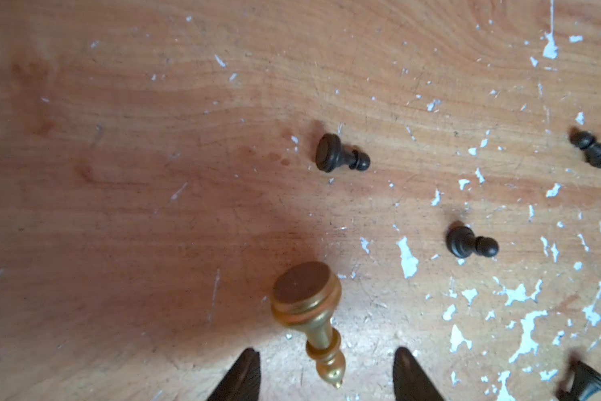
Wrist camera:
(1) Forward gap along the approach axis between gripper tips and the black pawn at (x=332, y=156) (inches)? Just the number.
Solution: 1.9
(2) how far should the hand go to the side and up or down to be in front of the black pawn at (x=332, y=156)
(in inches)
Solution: 0.1 right, then 2.2 up
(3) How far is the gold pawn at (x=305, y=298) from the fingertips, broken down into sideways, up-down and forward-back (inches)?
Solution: 0.3 left, then 0.6 up, then 0.5 forward
